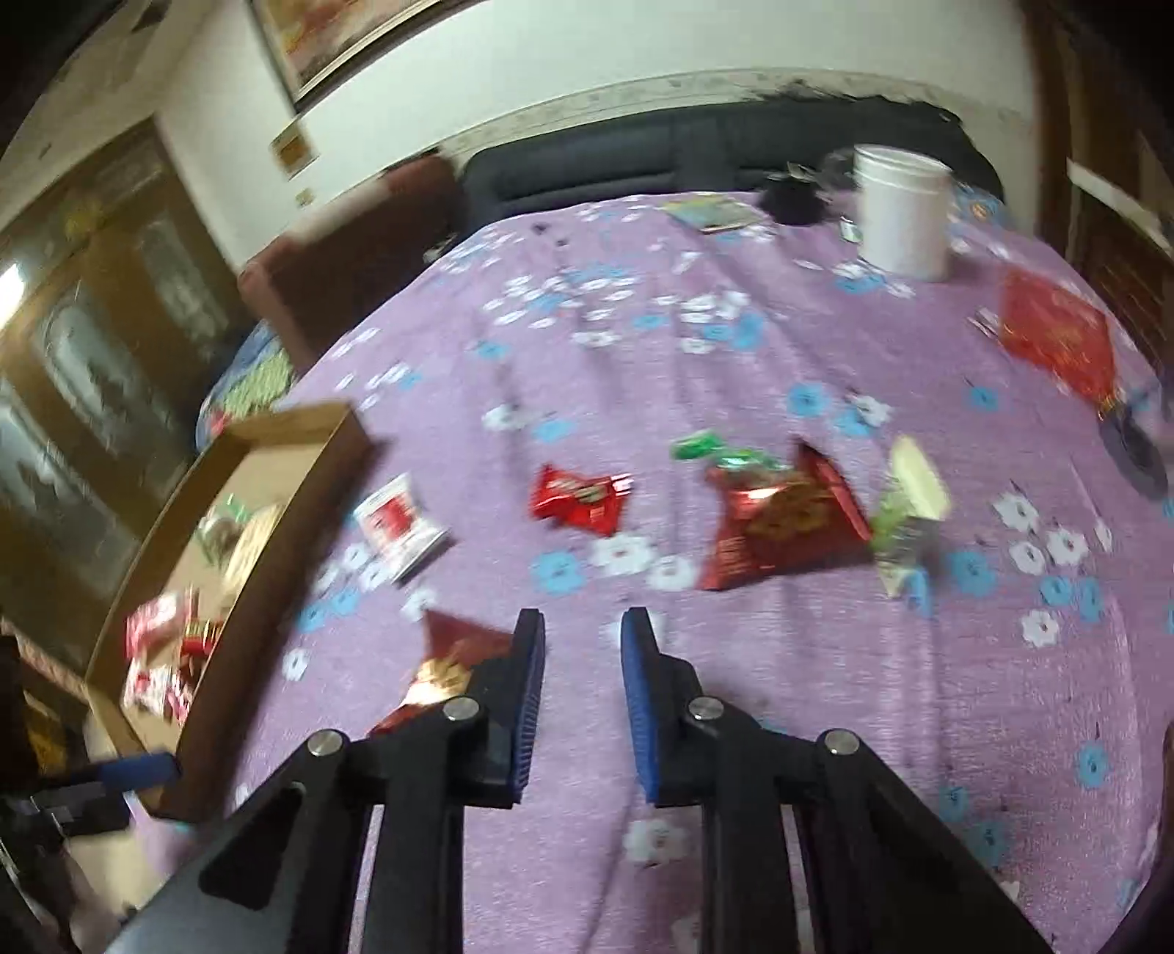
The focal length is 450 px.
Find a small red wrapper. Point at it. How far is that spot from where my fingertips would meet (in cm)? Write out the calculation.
Where the fingertips would meet: at (583, 630), depth ≈ 12.9 cm
Small red wrapper: at (577, 501), depth ≈ 20.7 cm
Ahead = object depth − fingertip depth = 20.7 − 12.9 = 7.8 cm
Right of the fingertips ≈ -0.2 cm
Down from the fingertips ≈ -3.9 cm
Total distance = √(ahead² + right² + down²) = √(7.8² + (-0.2)² + (-3.9)²) = 8.7 cm
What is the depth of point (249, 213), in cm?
183.8
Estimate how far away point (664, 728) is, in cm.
7.4
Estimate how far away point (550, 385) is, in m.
0.28
